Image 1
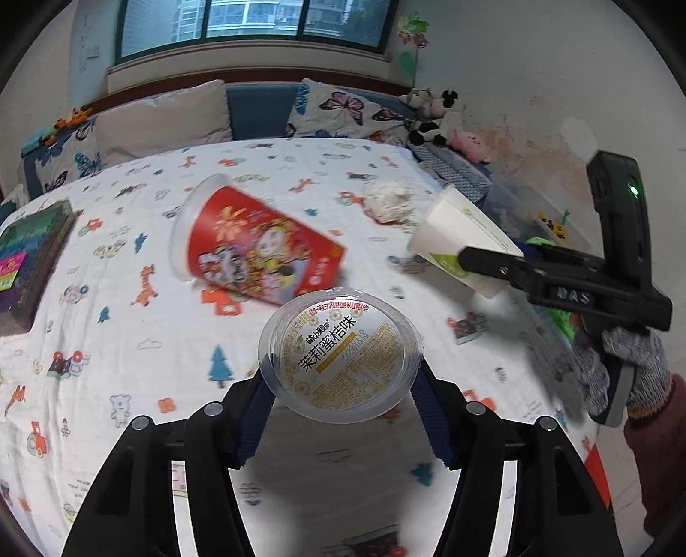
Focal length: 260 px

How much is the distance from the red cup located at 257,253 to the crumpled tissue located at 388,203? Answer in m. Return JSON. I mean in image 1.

{"answer_m": 0.182}

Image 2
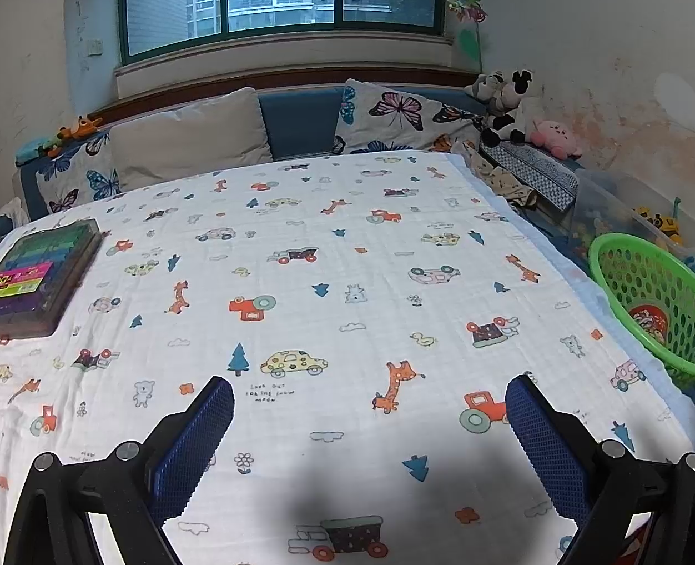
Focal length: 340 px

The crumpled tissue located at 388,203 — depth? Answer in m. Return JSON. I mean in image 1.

{"answer_m": 0.289}

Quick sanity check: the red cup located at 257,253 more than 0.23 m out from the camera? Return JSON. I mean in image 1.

{"answer": false}

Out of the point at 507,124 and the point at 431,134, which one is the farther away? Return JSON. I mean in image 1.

{"answer": "point at 431,134"}

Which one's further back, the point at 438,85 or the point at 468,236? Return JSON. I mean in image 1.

{"answer": "point at 438,85"}

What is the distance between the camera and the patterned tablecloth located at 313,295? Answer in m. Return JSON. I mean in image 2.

{"answer_m": 0.324}

